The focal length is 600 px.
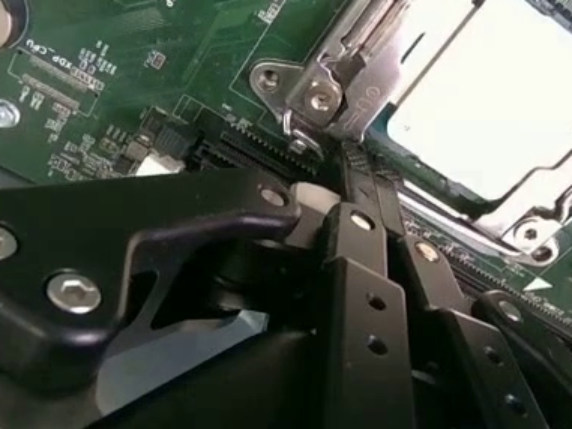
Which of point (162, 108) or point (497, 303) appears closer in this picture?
point (497, 303)

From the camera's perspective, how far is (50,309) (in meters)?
0.068

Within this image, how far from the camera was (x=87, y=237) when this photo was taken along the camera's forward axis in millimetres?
80

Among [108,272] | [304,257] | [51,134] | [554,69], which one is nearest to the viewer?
[108,272]

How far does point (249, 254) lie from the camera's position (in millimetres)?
107

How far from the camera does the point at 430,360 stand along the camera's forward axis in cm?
9.6

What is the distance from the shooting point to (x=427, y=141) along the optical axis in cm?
14.5

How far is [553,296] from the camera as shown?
0.180m

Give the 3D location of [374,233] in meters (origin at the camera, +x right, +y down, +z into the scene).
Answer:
(0.017, 0.004, 0.116)

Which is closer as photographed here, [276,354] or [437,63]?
[276,354]

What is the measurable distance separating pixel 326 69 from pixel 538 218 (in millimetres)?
71

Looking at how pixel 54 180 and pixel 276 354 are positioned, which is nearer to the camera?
pixel 276 354

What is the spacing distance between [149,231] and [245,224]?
0.77 inches

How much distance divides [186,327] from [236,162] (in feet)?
0.185

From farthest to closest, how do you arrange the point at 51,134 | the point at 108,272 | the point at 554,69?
1. the point at 51,134
2. the point at 554,69
3. the point at 108,272

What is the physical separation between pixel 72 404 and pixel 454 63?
10.6cm

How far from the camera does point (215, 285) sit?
0.107 metres

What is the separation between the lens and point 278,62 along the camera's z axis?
0.144 metres

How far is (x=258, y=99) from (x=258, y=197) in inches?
1.91

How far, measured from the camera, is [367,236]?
0.372 ft

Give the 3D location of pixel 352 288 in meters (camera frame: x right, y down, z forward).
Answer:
(0.010, 0.011, 0.091)

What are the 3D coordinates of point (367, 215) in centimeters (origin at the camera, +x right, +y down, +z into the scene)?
(1.6, 0.0, 12.1)

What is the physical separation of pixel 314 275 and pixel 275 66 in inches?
2.32
